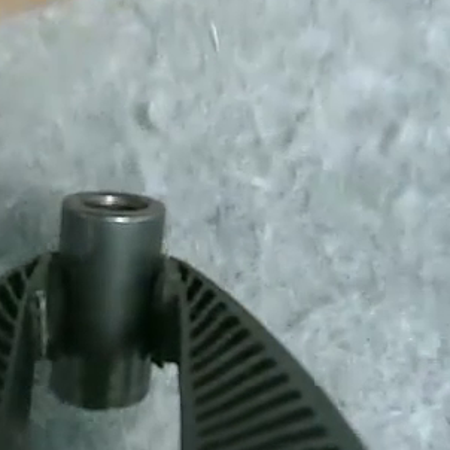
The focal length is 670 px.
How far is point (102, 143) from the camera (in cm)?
20.9
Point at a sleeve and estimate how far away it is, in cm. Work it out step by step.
Pixel: (112, 239)
Edge pixels: (93, 409), (112, 191)
Size in the image = √((112 − 93)² + (409 − 191)²) = 219 px
Physical size ≈ 4.0 cm
Depth = focal length × physical size / size in the image = 670 × 4.0 / 219 = 12.2 cm
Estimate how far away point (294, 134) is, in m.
0.20
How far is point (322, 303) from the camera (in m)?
0.18
